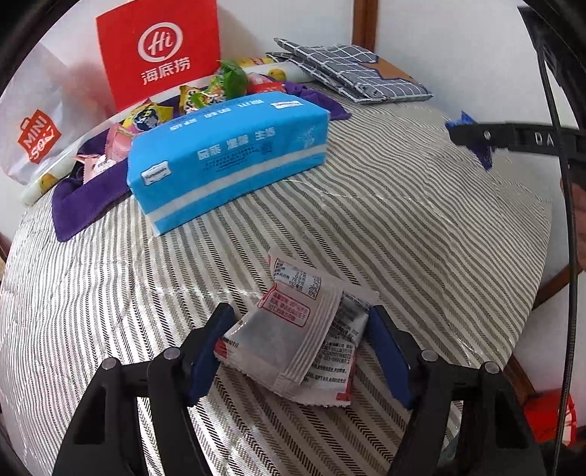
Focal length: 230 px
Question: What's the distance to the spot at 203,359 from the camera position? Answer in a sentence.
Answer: In this image, the depth of the spot at 203,359 is roughly 0.073 m.

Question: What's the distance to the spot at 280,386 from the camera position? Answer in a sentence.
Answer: In this image, the depth of the spot at 280,386 is roughly 0.082 m.

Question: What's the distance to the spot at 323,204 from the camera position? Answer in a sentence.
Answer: In this image, the depth of the spot at 323,204 is roughly 0.171 m.

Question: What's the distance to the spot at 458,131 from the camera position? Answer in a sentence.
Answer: In this image, the depth of the spot at 458,131 is roughly 0.137 m.

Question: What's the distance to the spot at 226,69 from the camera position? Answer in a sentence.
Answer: In this image, the depth of the spot at 226,69 is roughly 0.194 m.

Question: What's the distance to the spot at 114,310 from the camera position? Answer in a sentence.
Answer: In this image, the depth of the spot at 114,310 is roughly 0.117 m.

